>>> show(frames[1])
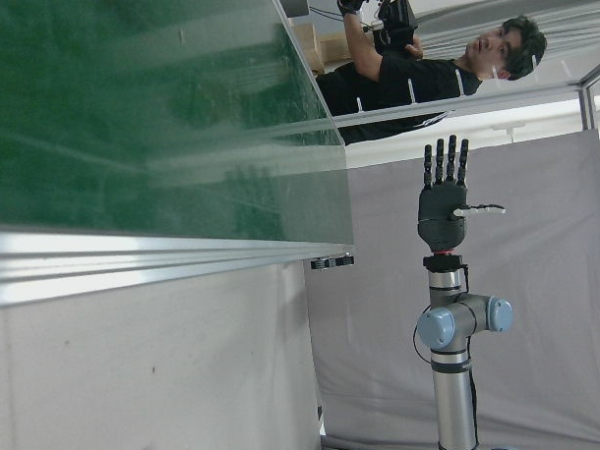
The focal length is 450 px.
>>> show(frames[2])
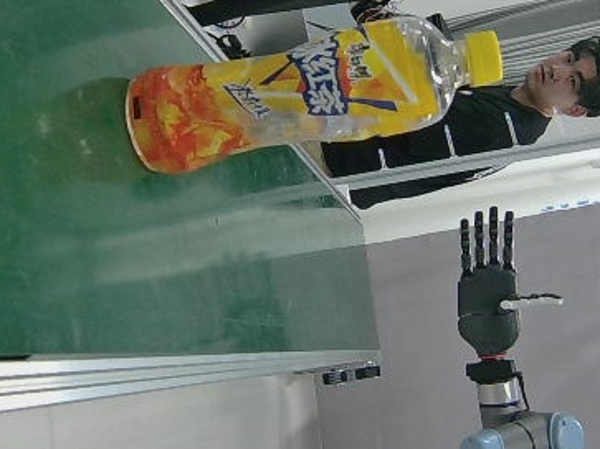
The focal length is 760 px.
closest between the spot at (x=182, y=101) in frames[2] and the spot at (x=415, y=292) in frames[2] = The spot at (x=182, y=101) in frames[2]
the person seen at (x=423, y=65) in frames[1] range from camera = 158.7 cm
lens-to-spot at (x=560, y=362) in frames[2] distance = 170.5 cm
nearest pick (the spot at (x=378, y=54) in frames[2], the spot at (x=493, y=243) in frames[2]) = The spot at (x=378, y=54) in frames[2]
